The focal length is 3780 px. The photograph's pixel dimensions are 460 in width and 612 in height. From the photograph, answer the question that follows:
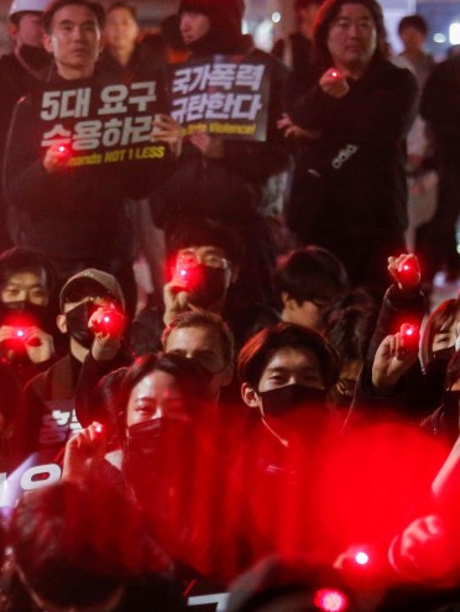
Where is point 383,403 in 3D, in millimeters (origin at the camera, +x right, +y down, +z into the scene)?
(435, 276, 10684)

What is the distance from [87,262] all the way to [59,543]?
7856mm

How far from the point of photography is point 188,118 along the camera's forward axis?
1608 cm

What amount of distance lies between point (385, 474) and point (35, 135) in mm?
5780

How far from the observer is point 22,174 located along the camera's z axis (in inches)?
609

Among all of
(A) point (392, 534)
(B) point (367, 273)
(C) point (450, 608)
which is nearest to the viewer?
(C) point (450, 608)

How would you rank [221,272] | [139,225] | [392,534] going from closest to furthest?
[392,534] < [221,272] < [139,225]

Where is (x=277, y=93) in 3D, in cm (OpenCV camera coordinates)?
(21, -93, 1658)

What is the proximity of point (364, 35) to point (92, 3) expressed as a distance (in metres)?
1.23

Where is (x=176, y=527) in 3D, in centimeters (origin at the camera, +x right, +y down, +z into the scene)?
(-13, 54, 921)

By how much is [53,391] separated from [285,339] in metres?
1.82

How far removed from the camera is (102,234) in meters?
15.5

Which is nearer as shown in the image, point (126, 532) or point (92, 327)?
point (126, 532)

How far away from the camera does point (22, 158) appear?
15497mm

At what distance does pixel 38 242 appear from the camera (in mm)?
15467

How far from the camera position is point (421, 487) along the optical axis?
9.64 meters

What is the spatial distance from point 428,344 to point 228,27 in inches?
215

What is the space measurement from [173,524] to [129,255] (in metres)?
6.73

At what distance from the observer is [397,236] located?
54.6ft

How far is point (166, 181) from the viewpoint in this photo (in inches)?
628

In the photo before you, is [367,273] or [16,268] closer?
[16,268]

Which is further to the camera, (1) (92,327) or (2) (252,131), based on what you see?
(2) (252,131)

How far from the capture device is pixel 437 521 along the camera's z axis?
25.6ft
